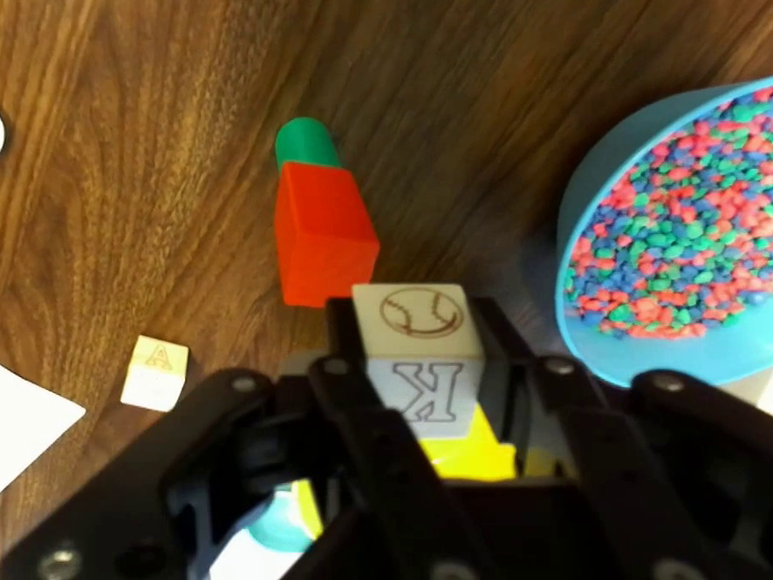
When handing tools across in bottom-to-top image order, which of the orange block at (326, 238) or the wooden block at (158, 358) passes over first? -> the wooden block
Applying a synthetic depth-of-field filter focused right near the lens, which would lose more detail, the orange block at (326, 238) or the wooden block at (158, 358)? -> the wooden block
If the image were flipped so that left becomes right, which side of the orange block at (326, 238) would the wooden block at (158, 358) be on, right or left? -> right
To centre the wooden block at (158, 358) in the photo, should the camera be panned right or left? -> left
